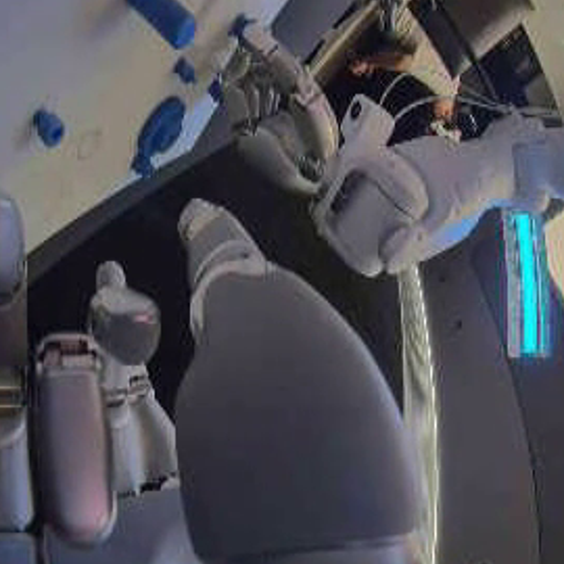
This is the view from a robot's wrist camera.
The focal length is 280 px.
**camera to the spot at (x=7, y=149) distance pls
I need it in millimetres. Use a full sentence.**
Along the camera's viewing axis, the spot at (x=7, y=149) is 90 mm out.

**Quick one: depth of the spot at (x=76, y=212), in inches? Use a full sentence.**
In camera coordinates, the spot at (x=76, y=212) has a depth of 8.7 in.

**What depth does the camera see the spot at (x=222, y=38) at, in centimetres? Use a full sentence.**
Measured from the camera, the spot at (x=222, y=38) is 23.4 cm away.

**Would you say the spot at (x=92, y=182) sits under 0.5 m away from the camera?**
Yes.

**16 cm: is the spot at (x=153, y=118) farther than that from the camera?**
Yes.

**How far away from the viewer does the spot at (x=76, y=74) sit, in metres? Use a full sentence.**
Seen from the camera, the spot at (x=76, y=74) lies at a depth of 0.107 m.

